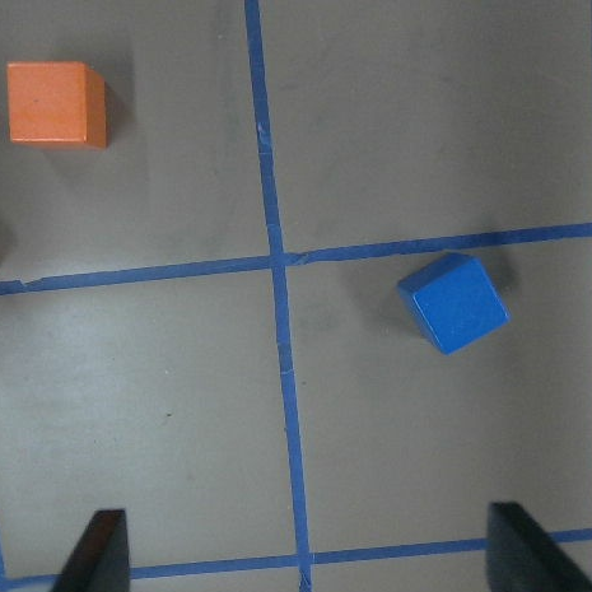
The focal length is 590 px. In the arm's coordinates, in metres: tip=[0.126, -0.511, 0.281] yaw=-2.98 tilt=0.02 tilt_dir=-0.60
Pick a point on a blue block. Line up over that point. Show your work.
Blue block: at (453, 302)
Where the gripper would land: (281, 344)
Gap right in the picture: about 0.112 m
Gap up in the picture: about 0.034 m
Picture right, in the arm's axes = (cos(yaw), sin(yaw)) = (cos(-2.98), sin(-2.98)) = (-0.987, -0.161)
Picture up, in the arm's axes = (-sin(yaw), cos(yaw)) = (0.161, -0.987)
Move = gap right * picture right + gap up * picture up = 0.112 * (-0.987, -0.161) + 0.034 * (0.161, -0.987) = (-0.105, -0.052) m
Goal = tip + move = (0.126, -0.511) + (-0.105, -0.052) = (0.021, -0.563) m
Distance to move = sqrt((-0.105)^2 + (-0.052)^2) = 0.117 m
Lined up already (within 0.02 m)? 0.117 >= 0.02, so no
